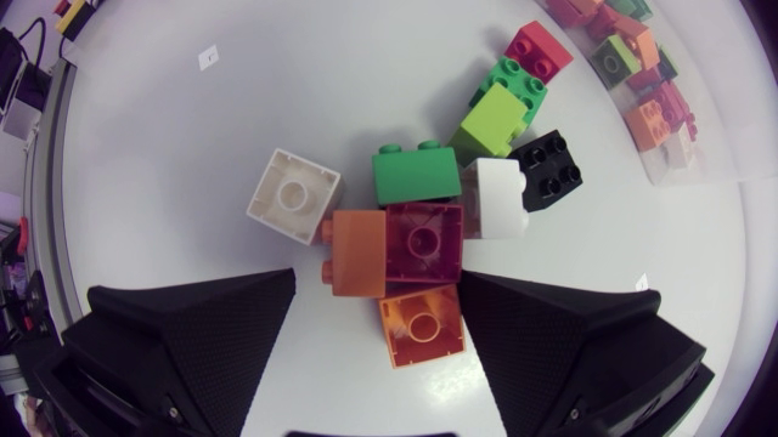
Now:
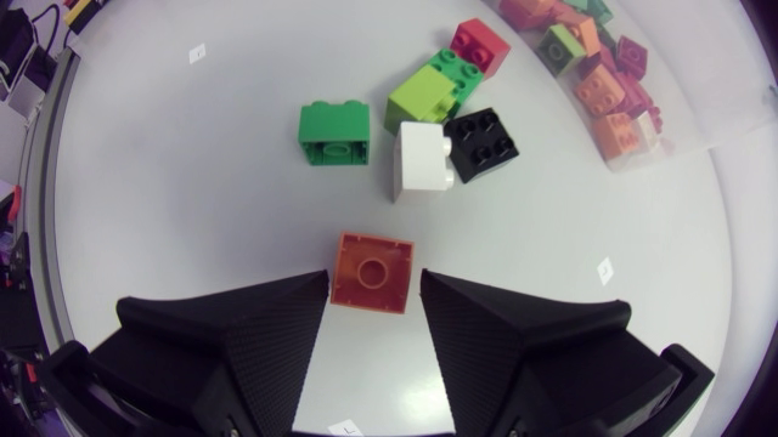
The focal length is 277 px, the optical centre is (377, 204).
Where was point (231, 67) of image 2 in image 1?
[252, 73]
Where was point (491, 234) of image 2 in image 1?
[550, 266]
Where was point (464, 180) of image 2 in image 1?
[529, 210]
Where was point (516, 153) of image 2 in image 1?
[580, 182]
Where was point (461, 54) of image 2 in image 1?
[522, 63]
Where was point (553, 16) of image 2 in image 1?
[607, 19]
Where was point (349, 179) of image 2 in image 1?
hidden
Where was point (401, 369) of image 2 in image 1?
[459, 401]
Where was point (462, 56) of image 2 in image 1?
[524, 67]
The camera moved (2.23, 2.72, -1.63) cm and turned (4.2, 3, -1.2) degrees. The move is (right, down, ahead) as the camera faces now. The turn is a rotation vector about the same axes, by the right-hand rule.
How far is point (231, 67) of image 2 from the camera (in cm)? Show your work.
Match in image 1: (252, 73)
Lens distortion: too large to triangulate
Estimated depth ≈ 15.9 cm
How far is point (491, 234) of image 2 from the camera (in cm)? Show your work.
Match in image 1: (550, 266)
Lens distortion: too large to triangulate
Estimated depth ≈ 14.3 cm
